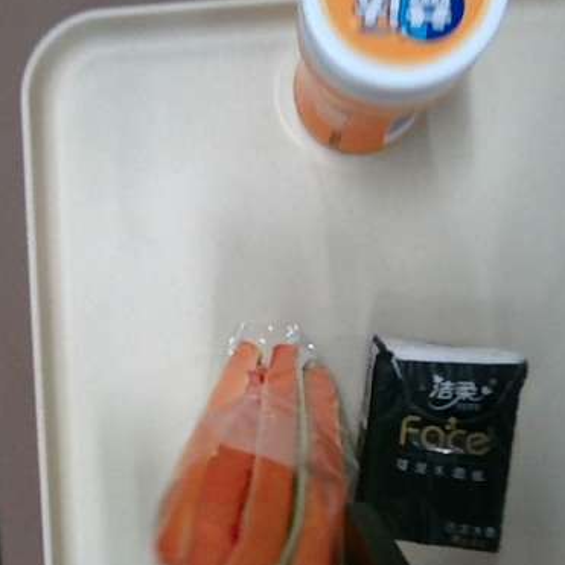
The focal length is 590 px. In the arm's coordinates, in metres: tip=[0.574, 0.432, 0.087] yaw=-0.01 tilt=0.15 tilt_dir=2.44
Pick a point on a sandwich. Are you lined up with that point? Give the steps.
Sandwich: at (256, 515)
Where the gripper would land: (177, 510)
Gap right in the image ≈ 0.021 m
Gap up in the image ≈ 0.001 m
Image right, in the arm's axes = (cos(yaw), sin(yaw)) = (cos(-0.01), sin(-0.01)) = (1.000, -0.010)
Image up, in the arm's axes = (-sin(yaw), cos(yaw)) = (0.010, 1.000)
Move = gap right × image right + gap up × image up = 0.021 × (1.000, -0.010) + 0.001 × (0.010, 1.000) = (0.021, 0.001) m
New position = tip + move = (0.574, 0.432) + (0.021, 0.001) = (0.595, 0.433) m
Length of the move = √(0.021² + 0.001²) = 0.021 m
Lined up (within 0.02 m)? 0.021 ≥ 0.02, so no
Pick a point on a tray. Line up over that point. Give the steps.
Tray: at (131, 248)
Where the gripper would land: (177, 510)
Gap right in the image ≈ -0.034 m
Gap up in the image ≈ 0.076 m
Image right, in the arm's axes = (cos(yaw), sin(yaw)) = (cos(-0.01), sin(-0.01)) = (1.000, -0.010)
Image up, in the arm's axes = (-sin(yaw), cos(yaw)) = (0.010, 1.000)
Move = gap right × image right + gap up × image up = -0.034 × (1.000, -0.010) + 0.076 × (0.010, 1.000) = (-0.033, 0.076) m
New position = tip + move = (0.574, 0.432) + (-0.033, 0.076) = (0.541, 0.508) m
Length of the move = √((-0.033)² + 0.076²) = 0.083 m
Lined up already (within 0.02 m)? 0.083 ≥ 0.02, so no
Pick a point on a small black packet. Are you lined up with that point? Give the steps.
Small black packet: at (439, 440)
Where the gripper would land: (177, 510)
Gap right in the image ≈ 0.083 m
Gap up in the image ≈ 0.003 m
Image right, in the arm's axes = (cos(yaw), sin(yaw)) = (cos(-0.01), sin(-0.01)) = (1.000, -0.010)
Image up, in the arm's axes = (-sin(yaw), cos(yaw)) = (0.010, 1.000)
Move = gap right × image right + gap up × image up = 0.083 × (1.000, -0.010) + 0.003 × (0.010, 1.000) = (0.083, 0.002) m
New position = tip + move = (0.574, 0.432) + (0.083, 0.002) = (0.657, 0.434) m
Length of the move = √(0.083² + 0.002²) = 0.083 m
Lined up (within 0.02 m)? 0.083 ≥ 0.02, so no
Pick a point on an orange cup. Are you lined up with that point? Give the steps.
Orange cup: at (386, 32)
Where the gripper would land: (177, 510)
Gap right in the image ≈ 0.057 m
Gap up in the image ≈ 0.125 m
Image right, in the arm's axes = (cos(yaw), sin(yaw)) = (cos(-0.01), sin(-0.01)) = (1.000, -0.010)
Image up, in the arm's axes = (-sin(yaw), cos(yaw)) = (0.010, 1.000)
Move = gap right × image right + gap up × image up = 0.057 × (1.000, -0.010) + 0.125 × (0.010, 1.000) = (0.058, 0.124) m
New position = tip + move = (0.574, 0.432) + (0.058, 0.124) = (0.632, 0.556) m
Length of the move = √(0.058² + 0.124²) = 0.137 m
Lined up (within 0.02 m)? 0.137 ≥ 0.02, so no
